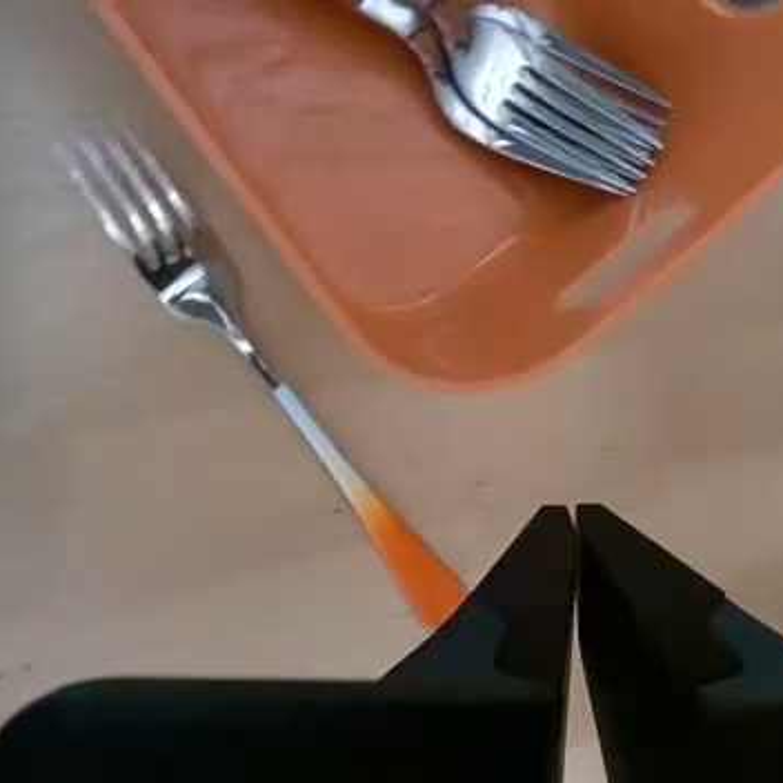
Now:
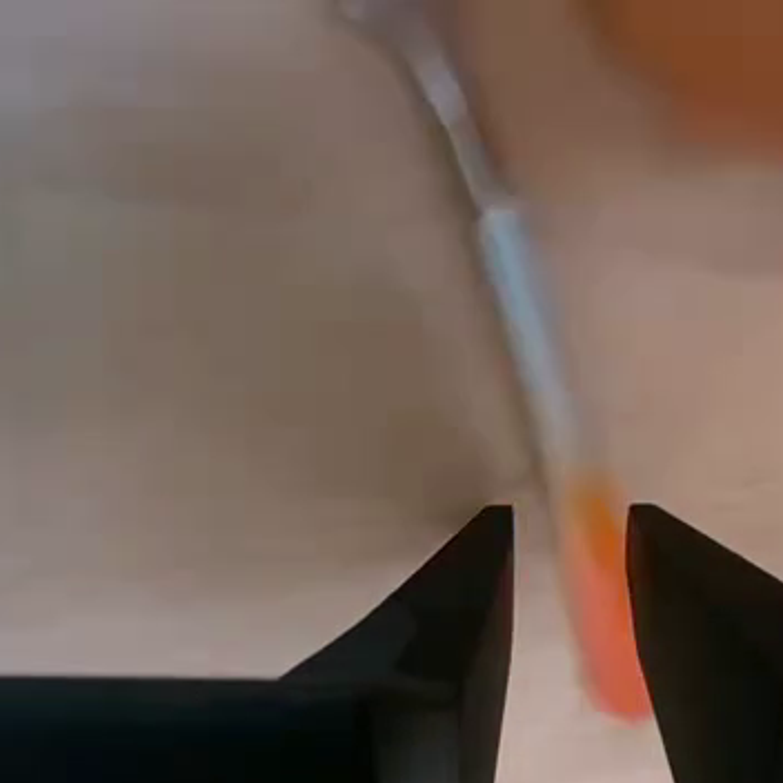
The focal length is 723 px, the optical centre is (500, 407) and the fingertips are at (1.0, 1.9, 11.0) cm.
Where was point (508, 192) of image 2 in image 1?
[283, 375]
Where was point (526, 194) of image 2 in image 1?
[292, 373]
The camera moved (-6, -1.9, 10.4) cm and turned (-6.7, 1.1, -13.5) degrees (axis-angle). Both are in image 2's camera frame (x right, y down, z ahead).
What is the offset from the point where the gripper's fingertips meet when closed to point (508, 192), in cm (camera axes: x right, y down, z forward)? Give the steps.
In image 1: (283, 375)
Lens distortion: small
Without the rotation = (283, 375) rotated by (6.7, -1.1, 13.5) degrees = (288, 237)
Parallax in x = 288 − 508 = -220 px
Pixels from centre = 288 − 500 = -212 px
Depth = (focal length × move right − pixels from centre × move ahead) ÷ parallax = (723 × (-6) − (-212) × 10.4) ÷ (-220) = (-4338 − (-2204.8)) ÷ (-220) = -2133.2 ÷ (-220) = 9.7 cm
Right of the camera = (x − centre x) × depth ÷ focal length = (508 − 500) × 9.7 ÷ 723 = 0.1 cm
Down from the camera = (y − centre y) × depth ÷ focal length = (192 − 407) × 9.7 ÷ 723 = -2.9 cm
Offset = (right, down, depth) − fingertips = (0.1, -2.9, 9.7) − (1.0, 1.9, 11.0) = (-0.9, -4.8, -1.3) cm
Between the fingers? no
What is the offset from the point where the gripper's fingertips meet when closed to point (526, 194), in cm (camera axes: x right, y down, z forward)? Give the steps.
In image 1: (292, 373)
Lens distortion: small
Without the rotation = (292, 373) rotated by (6.7, -1.1, 13.5) degrees = (298, 237)
Parallax in x = 298 − 526 = -228 px
Pixels from centre = 298 − 500 = -202 px
Depth = (focal length × move right − pixels from centre × move ahead) ÷ parallax = (723 × (-6) − (-202) × 10.4) ÷ (-228) = (-4338 − (-2100.8)) ÷ (-228) = -2237.2 ÷ (-228) = 9.8 cm
Right of the camera = (x − centre x) × depth ÷ focal length = (526 − 500) × 9.8 ÷ 723 = 0.4 cm
Down from the camera = (y − centre y) × depth ÷ focal length = (194 − 407) × 9.8 ÷ 723 = -2.9 cm
Offset = (right, down, depth) − fingertips = (0.4, -2.9, 9.8) − (1.0, 1.9, 11.0) = (-0.6, -4.8, -1.2) cm
Between the fingers? no
